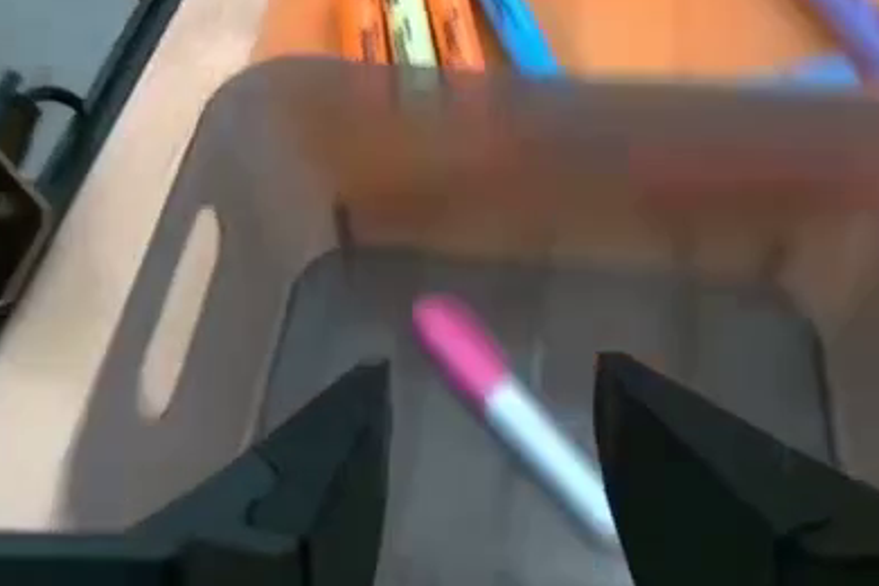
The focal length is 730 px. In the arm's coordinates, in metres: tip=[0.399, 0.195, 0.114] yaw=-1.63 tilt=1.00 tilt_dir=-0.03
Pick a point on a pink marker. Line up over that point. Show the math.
Pink marker: at (505, 391)
Where the gripper would land: (478, 565)
Error right in the image ≈ 0.010 m
Error up in the image ≈ 0.049 m
Image right, in the arm's axes = (cos(yaw), sin(yaw)) = (cos(-1.63), sin(-1.63)) = (-0.059, -0.998)
Image up, in the arm's axes = (-sin(yaw), cos(yaw)) = (0.998, -0.059)
Move = error right × image right + error up × image up = 0.010 × (-0.059, -0.998) + 0.049 × (0.998, -0.059) = (0.048, -0.013) m
Target = tip + move = (0.399, 0.195) + (0.048, -0.013) = (0.447, 0.182) m
Distance to move = √(0.048² + (-0.013)²) = 0.050 m
Lined up already (within 0.02 m)? 0.050 ≥ 0.02, so no
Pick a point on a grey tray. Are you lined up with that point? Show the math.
Grey tray: at (255, 143)
Where the gripper would land: (478, 565)
Error right in the image ≈ -0.058 m
Error up in the image ≈ 0.097 m
Image right, in the arm's axes = (cos(yaw), sin(yaw)) = (cos(-1.63), sin(-1.63)) = (-0.059, -0.998)
Image up, in the arm's axes = (-sin(yaw), cos(yaw)) = (0.998, -0.059)
Move = error right × image right + error up × image up = -0.058 × (-0.059, -0.998) + 0.097 × (0.998, -0.059) = (0.100, 0.052) m
Target = tip + move = (0.399, 0.195) + (0.100, 0.052) = (0.499, 0.247) m
Distance to move = √(0.100² + 0.052²) = 0.113 m
Lined up (within 0.02 m)? 0.113 ≥ 0.02, so no
